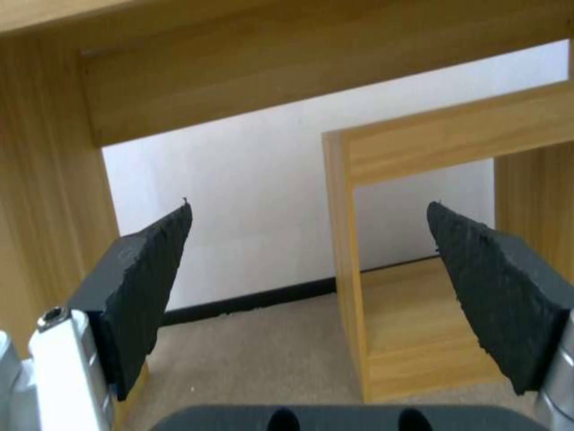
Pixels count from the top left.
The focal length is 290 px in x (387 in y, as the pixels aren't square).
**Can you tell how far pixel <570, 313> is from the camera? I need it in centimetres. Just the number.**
7

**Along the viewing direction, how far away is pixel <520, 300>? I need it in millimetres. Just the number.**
79

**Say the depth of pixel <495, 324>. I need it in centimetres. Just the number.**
9

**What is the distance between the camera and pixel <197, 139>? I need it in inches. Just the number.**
41

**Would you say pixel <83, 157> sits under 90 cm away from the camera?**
Yep

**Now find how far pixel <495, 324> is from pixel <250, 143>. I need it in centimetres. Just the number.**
100

